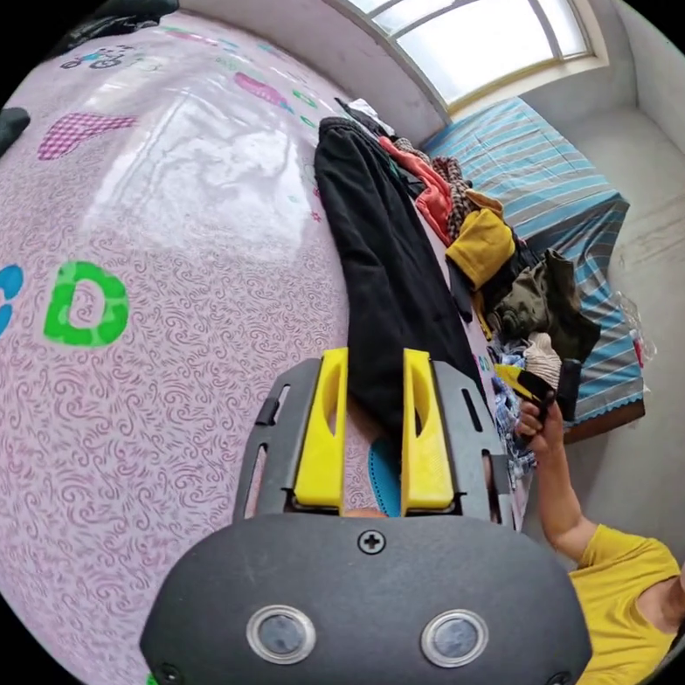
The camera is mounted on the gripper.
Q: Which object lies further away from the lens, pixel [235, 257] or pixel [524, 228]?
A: pixel [524, 228]
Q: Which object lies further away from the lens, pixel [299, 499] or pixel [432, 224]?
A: pixel [432, 224]
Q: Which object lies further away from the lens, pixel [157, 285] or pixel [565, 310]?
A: pixel [565, 310]
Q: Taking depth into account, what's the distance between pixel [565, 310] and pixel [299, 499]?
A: 1014 mm
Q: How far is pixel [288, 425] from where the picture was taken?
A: 81 mm
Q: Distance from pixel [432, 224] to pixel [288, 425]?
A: 739 mm
